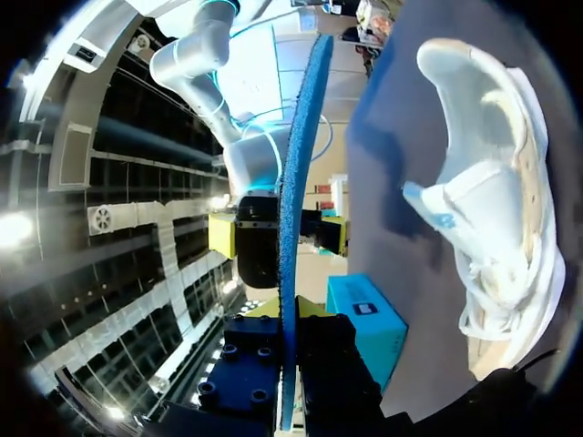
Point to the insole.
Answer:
[293, 182]

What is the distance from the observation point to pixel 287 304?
7.2 cm

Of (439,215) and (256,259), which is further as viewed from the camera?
(256,259)

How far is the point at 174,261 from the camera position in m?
4.757

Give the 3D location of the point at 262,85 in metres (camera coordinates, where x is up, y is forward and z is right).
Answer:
(1.327, 1.496, -0.263)

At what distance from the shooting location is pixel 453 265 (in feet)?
0.645

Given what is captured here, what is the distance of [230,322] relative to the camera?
0.070 m

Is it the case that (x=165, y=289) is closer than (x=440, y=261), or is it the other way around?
(x=440, y=261)

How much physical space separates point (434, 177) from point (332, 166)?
6.127ft

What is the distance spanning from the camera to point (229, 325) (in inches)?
2.66

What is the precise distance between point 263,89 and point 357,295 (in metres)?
1.874

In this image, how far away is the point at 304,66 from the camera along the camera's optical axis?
1834 millimetres

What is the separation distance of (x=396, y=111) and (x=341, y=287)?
1.665 ft

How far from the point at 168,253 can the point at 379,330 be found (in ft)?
18.337

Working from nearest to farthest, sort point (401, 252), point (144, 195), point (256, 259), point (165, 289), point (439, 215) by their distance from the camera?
point (439, 215) < point (256, 259) < point (401, 252) < point (144, 195) < point (165, 289)

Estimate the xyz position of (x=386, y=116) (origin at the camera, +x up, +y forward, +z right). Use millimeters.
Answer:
(268, 389, 244)

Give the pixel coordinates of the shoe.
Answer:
(492, 209)

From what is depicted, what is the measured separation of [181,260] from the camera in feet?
16.874

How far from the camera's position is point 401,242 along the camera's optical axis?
380 mm
